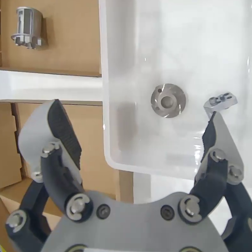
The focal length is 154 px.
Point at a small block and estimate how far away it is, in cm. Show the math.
Location: (221, 102)
Edge pixels: (205, 111), (233, 95)
Size in pixels = sqrt((233 - 205)^2 + (111 - 95)^2) = 32 px
True size: about 4.3 cm
Distance = focal length * true size / size in pixels = 154 * 4.3 / 32 = 20.7 cm
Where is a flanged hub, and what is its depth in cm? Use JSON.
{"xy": [168, 100], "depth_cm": 23.3}
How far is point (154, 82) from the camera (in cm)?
25.0
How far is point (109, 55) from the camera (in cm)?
17.1
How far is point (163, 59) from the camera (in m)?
0.240
